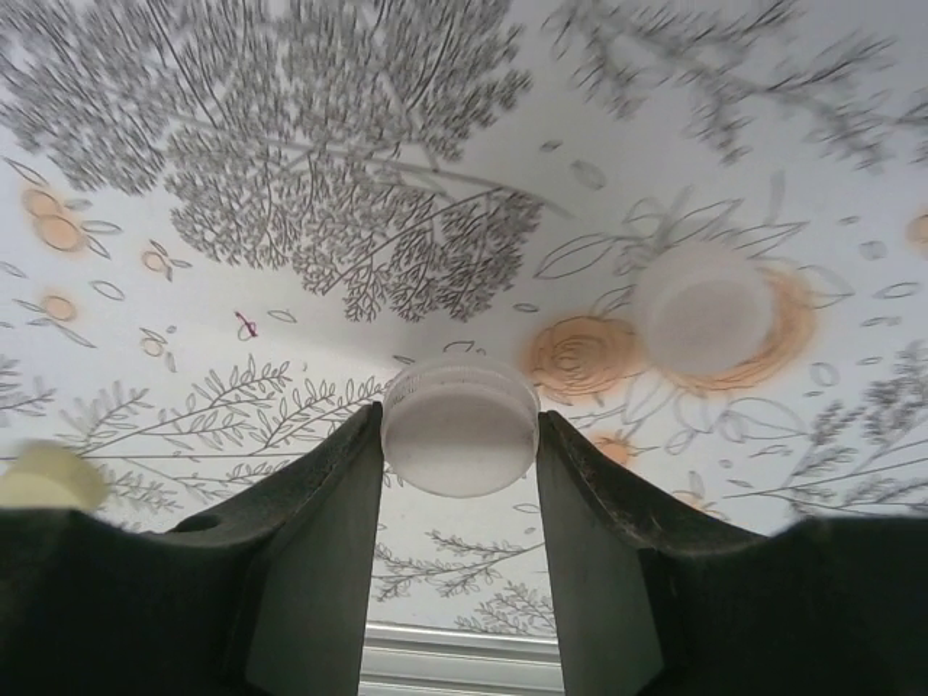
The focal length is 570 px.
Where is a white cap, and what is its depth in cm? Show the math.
Position in the image: (458, 428)
Edges: (382, 426), (537, 426)
Size in the image = 537 - 382 = 155 px
True size ≈ 3.7 cm
Depth = focal length * true size / size in the image = 570 * 3.7 / 155 = 13.6 cm
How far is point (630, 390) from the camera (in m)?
0.164
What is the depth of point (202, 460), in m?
0.188
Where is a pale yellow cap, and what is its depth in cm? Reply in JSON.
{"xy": [44, 477], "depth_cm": 18.3}
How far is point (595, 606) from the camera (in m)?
0.082
